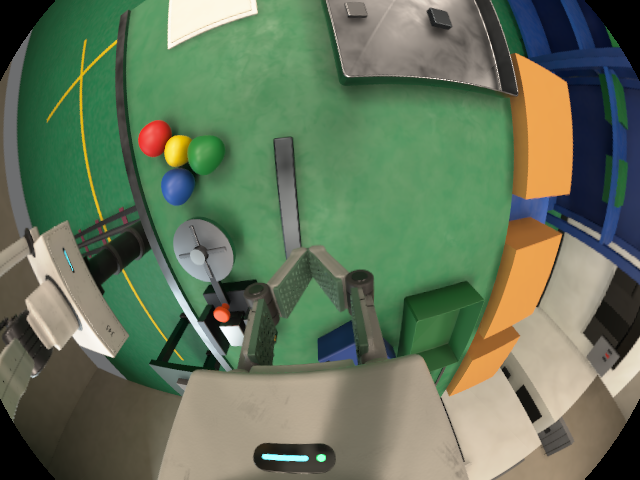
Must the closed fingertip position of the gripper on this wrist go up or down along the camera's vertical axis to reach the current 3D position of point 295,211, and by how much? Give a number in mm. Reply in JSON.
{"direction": "up", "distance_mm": 71}

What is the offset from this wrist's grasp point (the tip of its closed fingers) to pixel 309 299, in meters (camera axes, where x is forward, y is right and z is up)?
(0.331, -0.017, -0.120)

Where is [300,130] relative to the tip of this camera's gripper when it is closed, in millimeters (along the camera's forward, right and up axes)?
(184, -27, 210)

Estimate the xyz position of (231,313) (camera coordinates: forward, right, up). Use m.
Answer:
(0.441, -0.201, -0.167)

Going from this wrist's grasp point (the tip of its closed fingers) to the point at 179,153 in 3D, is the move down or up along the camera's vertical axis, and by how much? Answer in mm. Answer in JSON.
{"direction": "up", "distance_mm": 168}

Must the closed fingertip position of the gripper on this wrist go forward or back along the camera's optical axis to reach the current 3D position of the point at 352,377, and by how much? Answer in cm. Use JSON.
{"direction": "back", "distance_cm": 10.7}

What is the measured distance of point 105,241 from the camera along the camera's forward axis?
1232mm

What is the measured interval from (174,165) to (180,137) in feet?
0.168

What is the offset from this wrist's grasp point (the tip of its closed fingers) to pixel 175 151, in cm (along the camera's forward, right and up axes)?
(13.1, -23.9, 17.0)

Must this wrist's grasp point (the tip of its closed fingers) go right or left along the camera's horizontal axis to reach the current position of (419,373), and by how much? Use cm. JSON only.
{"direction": "right", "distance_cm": 3.4}

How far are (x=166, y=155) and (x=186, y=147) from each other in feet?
0.131

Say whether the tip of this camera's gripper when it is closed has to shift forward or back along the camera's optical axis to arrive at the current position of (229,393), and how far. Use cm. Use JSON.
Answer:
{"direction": "back", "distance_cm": 11.0}

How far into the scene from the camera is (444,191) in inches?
15.37

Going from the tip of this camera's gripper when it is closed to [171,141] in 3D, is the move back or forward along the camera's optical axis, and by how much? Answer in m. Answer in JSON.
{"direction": "forward", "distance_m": 0.126}

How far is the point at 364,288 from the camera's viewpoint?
0.356 ft

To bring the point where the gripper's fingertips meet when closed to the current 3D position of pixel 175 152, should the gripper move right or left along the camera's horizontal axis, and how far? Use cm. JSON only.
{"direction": "left", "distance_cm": 24.0}

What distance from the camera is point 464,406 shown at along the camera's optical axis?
1032 mm

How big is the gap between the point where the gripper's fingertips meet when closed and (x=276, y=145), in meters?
0.265

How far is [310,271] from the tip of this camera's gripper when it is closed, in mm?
5

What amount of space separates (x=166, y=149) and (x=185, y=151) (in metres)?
0.037
